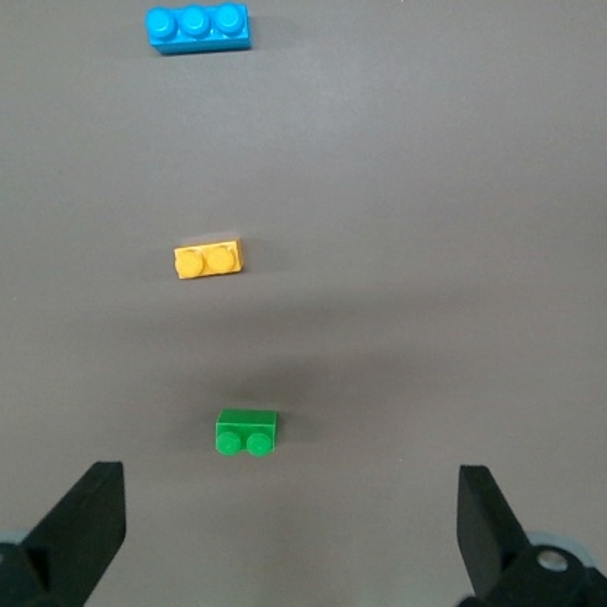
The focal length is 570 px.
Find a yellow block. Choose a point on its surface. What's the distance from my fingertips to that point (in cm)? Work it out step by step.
Where the fingertips would meet: pixel (294, 476), depth: about 16.4 cm
Yellow block: pixel (216, 257), depth: about 56.2 cm
Ahead = object depth - fingertip depth = 56.2 - 16.4 = 39.8 cm
Right of the fingertips: about -10.2 cm
Down from the fingertips: about -6.8 cm
Distance = sqrt(ahead^2 + right^2 + down^2) = sqrt(39.8^2 + (-10.2)^2 + (-6.8)^2) = 41.6 cm
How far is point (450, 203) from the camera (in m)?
0.613
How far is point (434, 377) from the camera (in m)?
0.642
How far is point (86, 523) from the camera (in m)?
0.127
